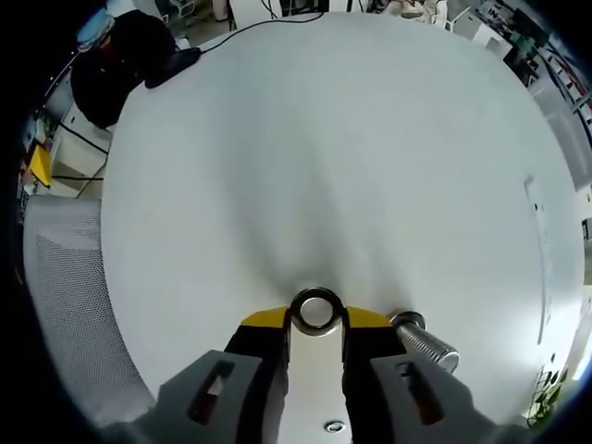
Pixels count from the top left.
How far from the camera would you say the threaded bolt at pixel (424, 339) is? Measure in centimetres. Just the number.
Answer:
7.6
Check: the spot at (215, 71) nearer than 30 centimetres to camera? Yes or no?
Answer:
yes
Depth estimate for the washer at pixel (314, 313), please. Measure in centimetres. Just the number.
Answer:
12.7
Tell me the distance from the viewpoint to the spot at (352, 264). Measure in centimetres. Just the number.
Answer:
13.5
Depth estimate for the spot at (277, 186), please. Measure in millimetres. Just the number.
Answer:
147
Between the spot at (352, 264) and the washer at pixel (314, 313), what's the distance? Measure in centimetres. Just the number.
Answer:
4.4
